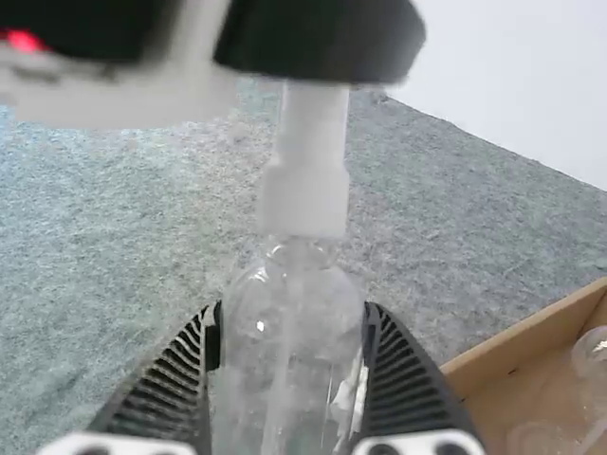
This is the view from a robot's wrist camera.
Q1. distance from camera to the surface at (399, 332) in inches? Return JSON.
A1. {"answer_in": 4}

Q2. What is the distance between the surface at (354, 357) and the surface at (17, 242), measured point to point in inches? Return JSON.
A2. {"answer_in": 13}

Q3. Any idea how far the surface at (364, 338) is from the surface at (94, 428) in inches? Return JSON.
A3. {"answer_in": 3}

